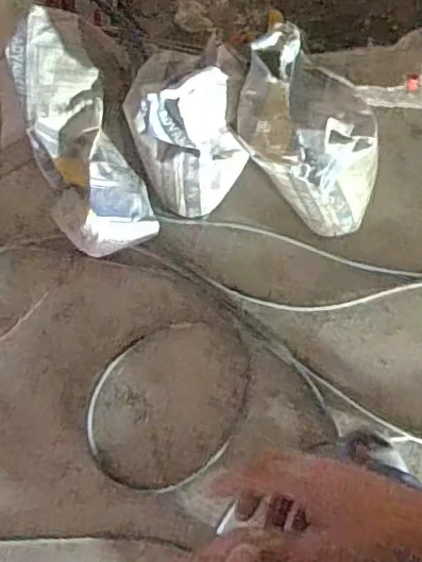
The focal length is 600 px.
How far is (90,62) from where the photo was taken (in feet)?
4.543

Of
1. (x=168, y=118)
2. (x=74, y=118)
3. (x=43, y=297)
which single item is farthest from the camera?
(x=43, y=297)

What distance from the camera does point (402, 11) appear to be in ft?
7.391

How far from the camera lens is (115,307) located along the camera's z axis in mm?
1512

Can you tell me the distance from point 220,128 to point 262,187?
0.845 ft

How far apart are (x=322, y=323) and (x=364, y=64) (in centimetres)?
70.1

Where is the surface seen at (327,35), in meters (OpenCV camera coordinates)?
(0.495, -1.030, 2.370)

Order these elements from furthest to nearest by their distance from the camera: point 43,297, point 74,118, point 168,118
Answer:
point 43,297 > point 74,118 > point 168,118

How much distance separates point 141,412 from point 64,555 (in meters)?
0.294

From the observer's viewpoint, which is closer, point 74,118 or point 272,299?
point 74,118

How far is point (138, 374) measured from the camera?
4.848 ft

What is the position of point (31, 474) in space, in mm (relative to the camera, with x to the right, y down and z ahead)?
(-377, 389, 1422)

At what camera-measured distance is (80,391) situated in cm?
145.9

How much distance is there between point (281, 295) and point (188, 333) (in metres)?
0.241

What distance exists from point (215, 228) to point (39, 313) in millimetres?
466

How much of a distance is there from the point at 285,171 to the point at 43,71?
0.589 m

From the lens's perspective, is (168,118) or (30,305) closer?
(168,118)

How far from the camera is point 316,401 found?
1402 mm

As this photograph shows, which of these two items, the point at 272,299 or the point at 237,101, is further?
the point at 272,299

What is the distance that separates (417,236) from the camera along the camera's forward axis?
150.0 centimetres

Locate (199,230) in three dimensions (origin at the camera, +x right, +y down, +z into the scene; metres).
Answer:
(-0.028, -0.135, 1.528)

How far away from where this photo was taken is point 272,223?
5.027 ft

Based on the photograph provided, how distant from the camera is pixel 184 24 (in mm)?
2202
